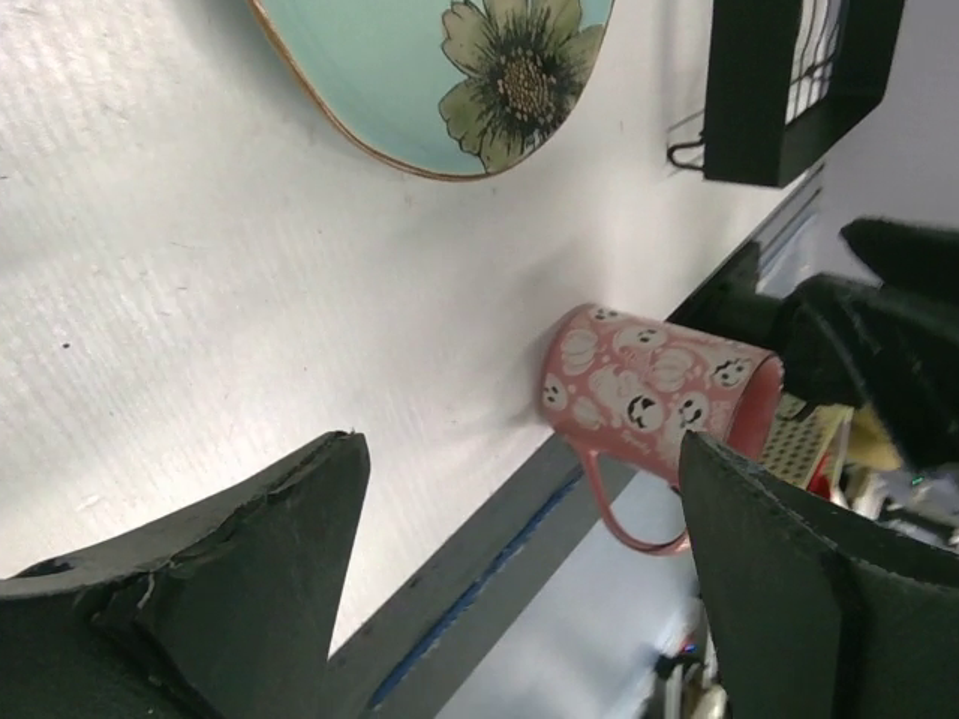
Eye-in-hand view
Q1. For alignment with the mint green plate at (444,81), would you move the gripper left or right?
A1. left

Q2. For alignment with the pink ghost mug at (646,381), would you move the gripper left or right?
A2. right

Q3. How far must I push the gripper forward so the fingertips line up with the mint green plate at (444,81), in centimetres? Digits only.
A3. 16

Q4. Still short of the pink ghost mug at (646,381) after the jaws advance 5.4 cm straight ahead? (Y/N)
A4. Y.

